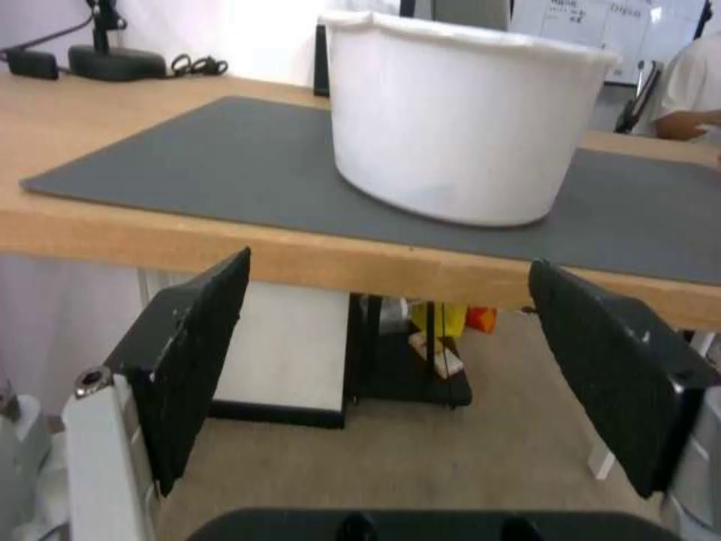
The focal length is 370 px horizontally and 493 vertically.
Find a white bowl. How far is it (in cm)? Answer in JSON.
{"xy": [462, 121], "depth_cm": 23.7}
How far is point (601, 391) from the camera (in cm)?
9.3
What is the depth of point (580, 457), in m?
1.18
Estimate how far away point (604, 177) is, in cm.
45.9
